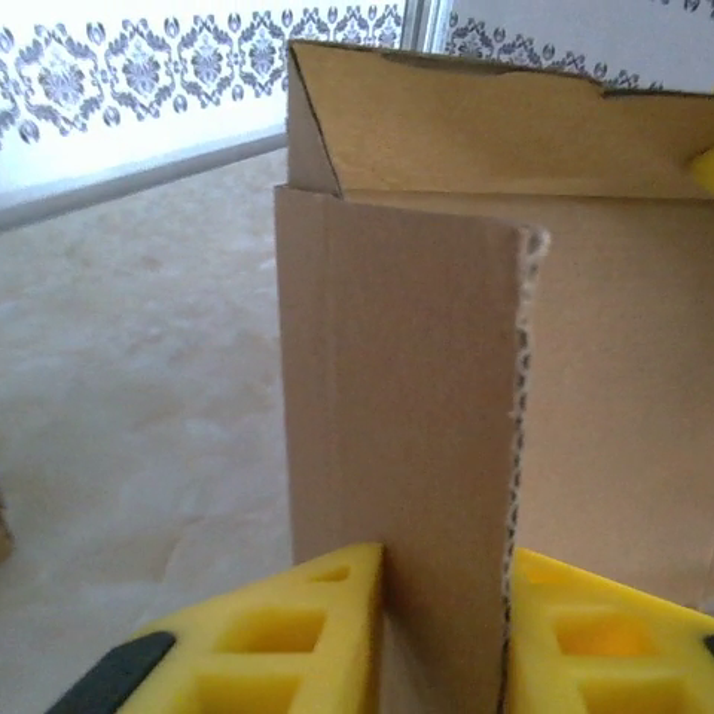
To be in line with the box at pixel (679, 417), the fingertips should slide 79 mm right.
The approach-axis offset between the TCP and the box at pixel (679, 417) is 96 mm.
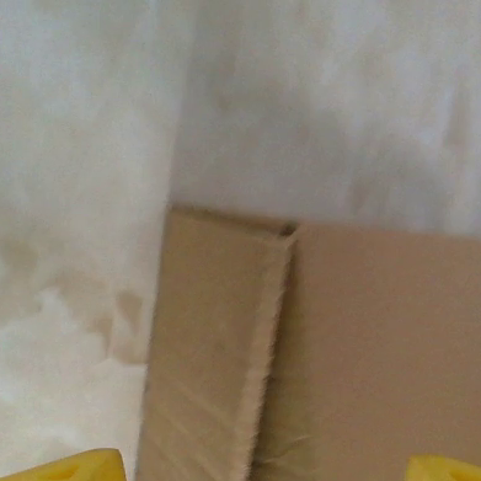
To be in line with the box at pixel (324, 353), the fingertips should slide 15 mm right.
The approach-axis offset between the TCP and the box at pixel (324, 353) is 34 mm.
